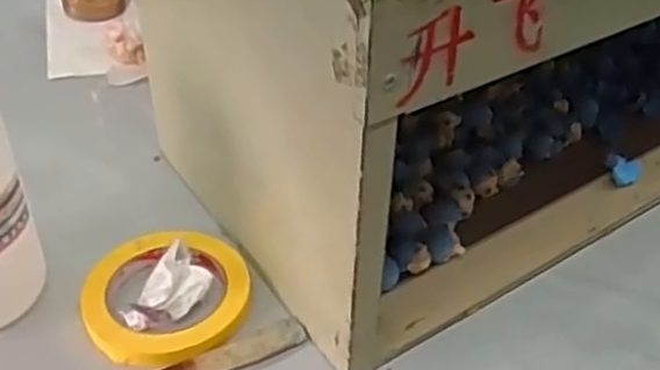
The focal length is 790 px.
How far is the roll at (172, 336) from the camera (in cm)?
54.3
